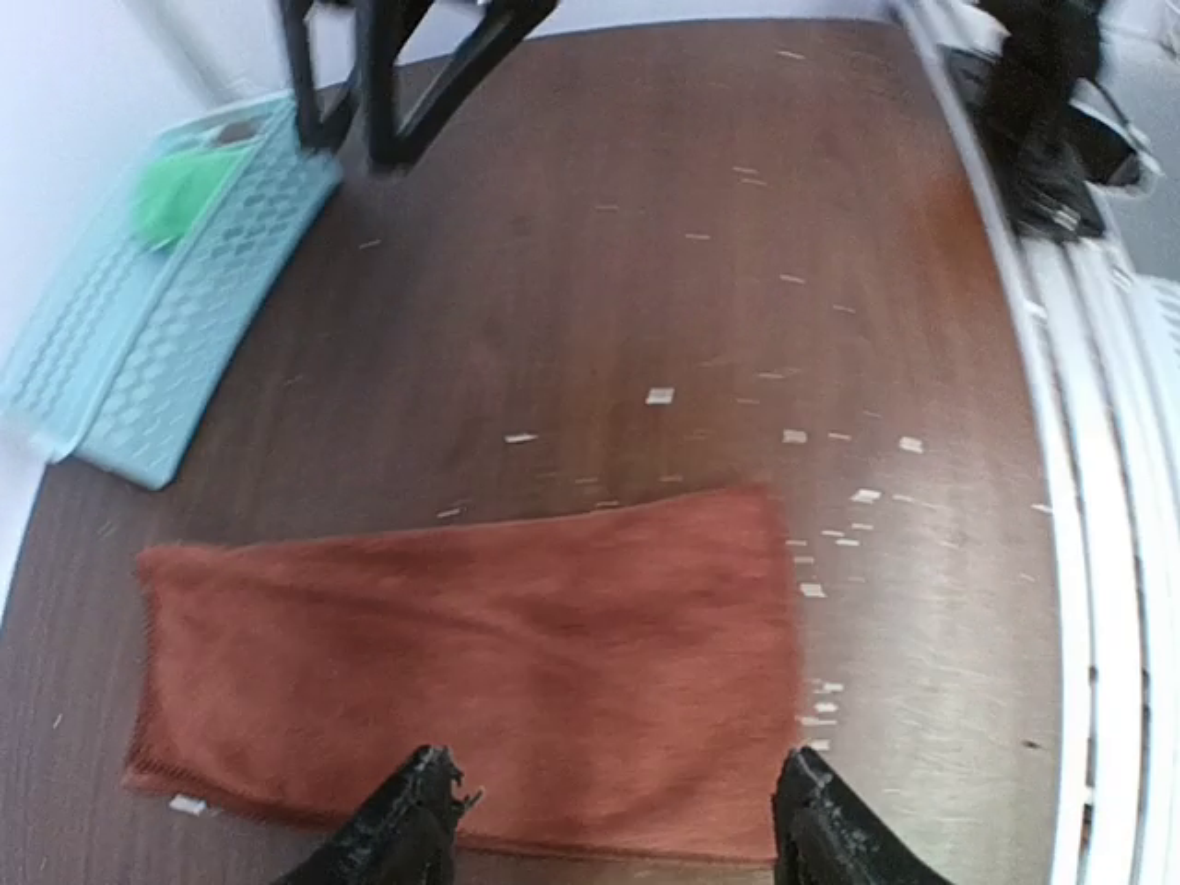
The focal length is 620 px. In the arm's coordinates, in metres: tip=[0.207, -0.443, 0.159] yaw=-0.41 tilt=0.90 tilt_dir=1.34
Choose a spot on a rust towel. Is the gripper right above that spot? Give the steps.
Rust towel: at (600, 662)
Spot straight below the gripper: (691, 758)
Gap right in the image ~ -0.034 m
Gap up in the image ~ 0.039 m
Image right, in the arm's axes = (cos(yaw), sin(yaw)) = (cos(-0.41), sin(-0.41)) = (0.917, -0.399)
Image up, in the arm's axes = (-sin(yaw), cos(yaw)) = (0.399, 0.917)
Move = gap right * image right + gap up * image up = -0.034 * (0.917, -0.399) + 0.039 * (0.399, 0.917) = (-0.016, 0.049) m
New position = tip + move = (0.207, -0.443) + (-0.016, 0.049) = (0.191, -0.394) m
Distance to move = sqrt((-0.016)**2 + 0.049**2) = 0.052 m
Lined up (within 0.02 m)? 0.052 >= 0.02, so no
